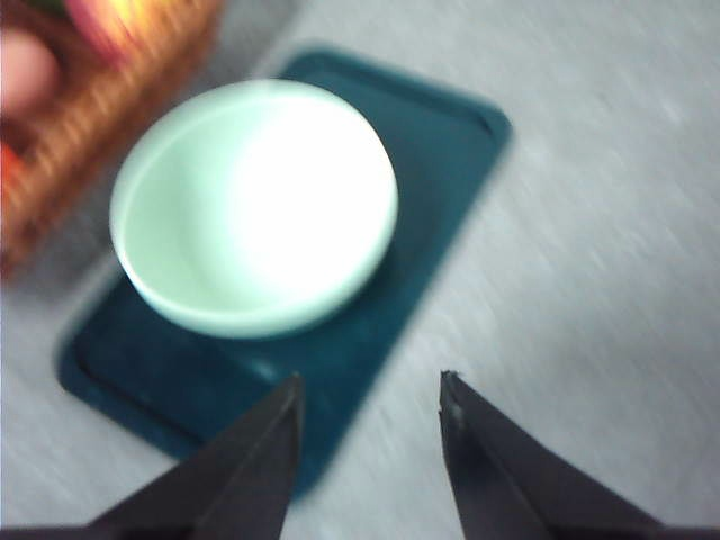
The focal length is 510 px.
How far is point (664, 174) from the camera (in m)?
0.30
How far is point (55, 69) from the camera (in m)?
0.34
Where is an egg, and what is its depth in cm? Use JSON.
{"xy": [30, 70], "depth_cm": 32.0}
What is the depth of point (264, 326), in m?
0.22
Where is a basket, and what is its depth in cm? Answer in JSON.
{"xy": [106, 104], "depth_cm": 26.8}
